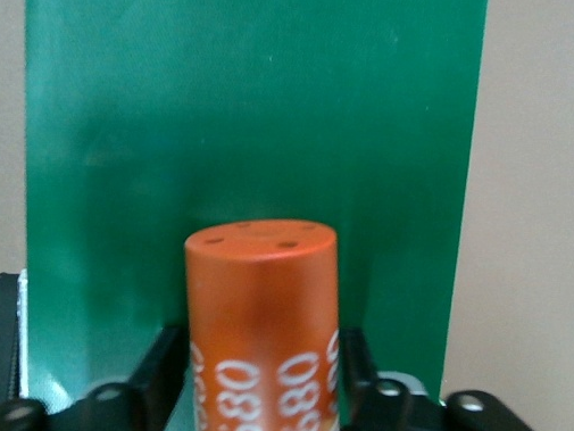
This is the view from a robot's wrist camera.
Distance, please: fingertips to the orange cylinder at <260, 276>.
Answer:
~6.1 cm.
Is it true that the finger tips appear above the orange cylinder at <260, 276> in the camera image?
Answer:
No.
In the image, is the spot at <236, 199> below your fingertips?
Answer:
No.
